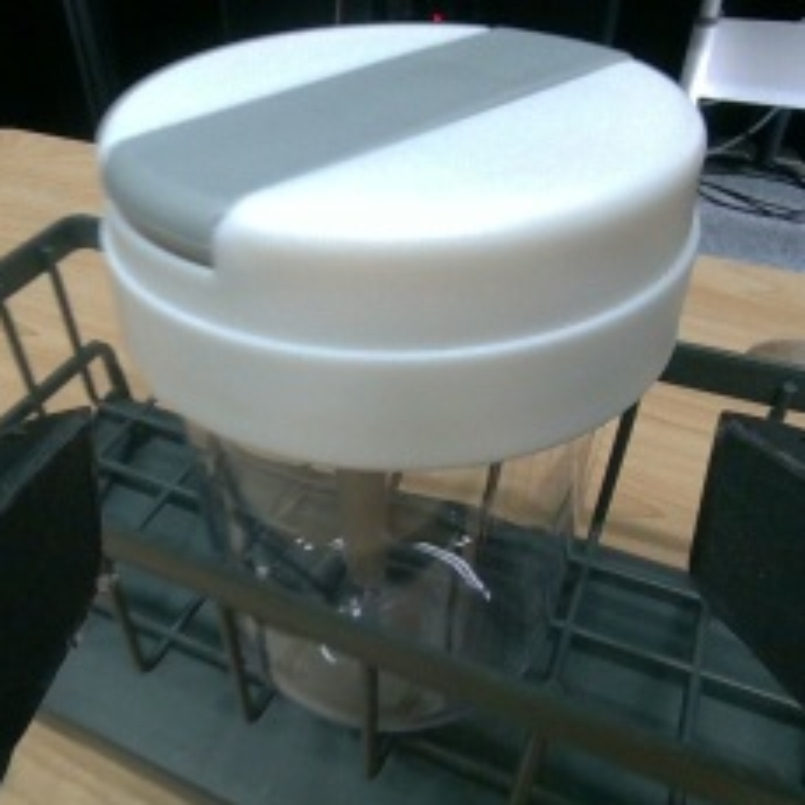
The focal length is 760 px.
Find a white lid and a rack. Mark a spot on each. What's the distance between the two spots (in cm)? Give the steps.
White lid: pixel (400, 229), depth ≈ 7.6 cm
Rack: pixel (649, 740), depth ≈ 9.7 cm
Gap in the image plane ≈ 6.9 cm
Depth gap = 9.7 − 7.6 = 2.1 cm
Distance = √(gap in the image plane² + depth gap²) = √(6.9² + 2.1²) = 7.2 cm
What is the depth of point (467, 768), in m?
0.169
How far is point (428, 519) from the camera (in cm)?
10.1
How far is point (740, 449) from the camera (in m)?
0.086
